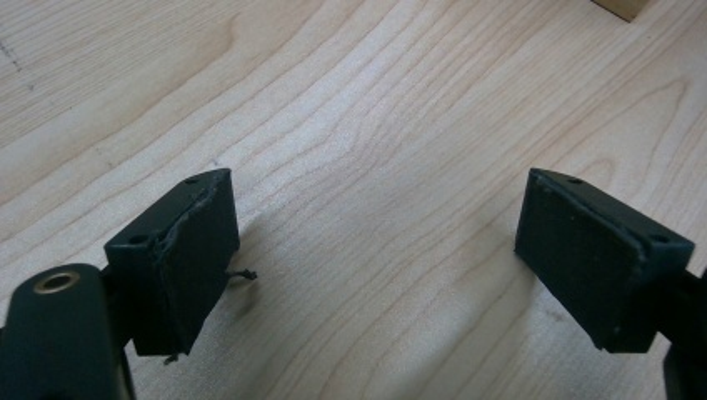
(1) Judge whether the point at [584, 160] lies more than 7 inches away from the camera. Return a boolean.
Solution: false
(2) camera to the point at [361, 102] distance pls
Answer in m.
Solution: 0.122 metres
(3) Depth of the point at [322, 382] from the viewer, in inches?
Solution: 3.4 inches
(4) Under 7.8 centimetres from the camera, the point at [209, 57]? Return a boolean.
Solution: false
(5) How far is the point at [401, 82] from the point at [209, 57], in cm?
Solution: 6.9 centimetres
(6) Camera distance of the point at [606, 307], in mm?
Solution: 64 millimetres
